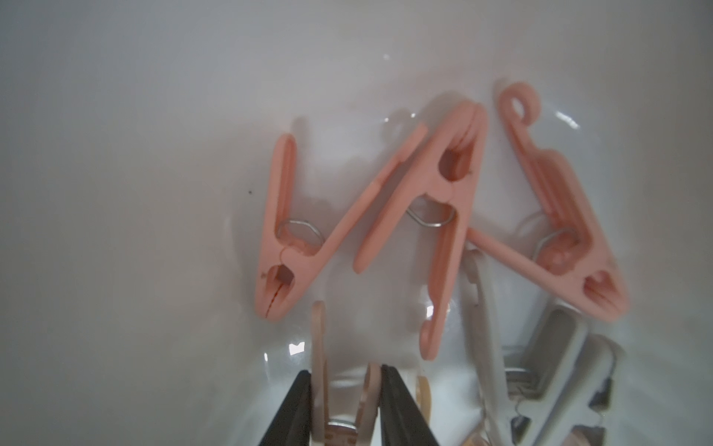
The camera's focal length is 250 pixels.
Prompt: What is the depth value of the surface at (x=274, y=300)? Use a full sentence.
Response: The image puts the surface at (x=274, y=300) at a depth of 0.088 metres.

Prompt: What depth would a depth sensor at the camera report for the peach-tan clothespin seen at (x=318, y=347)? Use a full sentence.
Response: The peach-tan clothespin seen at (x=318, y=347) lies at roughly 0.090 metres from the camera.

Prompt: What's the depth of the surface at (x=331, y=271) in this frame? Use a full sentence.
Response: The image puts the surface at (x=331, y=271) at a depth of 0.095 metres.

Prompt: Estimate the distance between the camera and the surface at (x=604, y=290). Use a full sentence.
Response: Seen from the camera, the surface at (x=604, y=290) lies at a depth of 0.082 metres.

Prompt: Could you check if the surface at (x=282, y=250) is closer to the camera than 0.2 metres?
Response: yes

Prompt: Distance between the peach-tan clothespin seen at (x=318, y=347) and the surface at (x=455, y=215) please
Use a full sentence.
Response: The real-world distance between the peach-tan clothespin seen at (x=318, y=347) and the surface at (x=455, y=215) is approximately 0.063 metres.

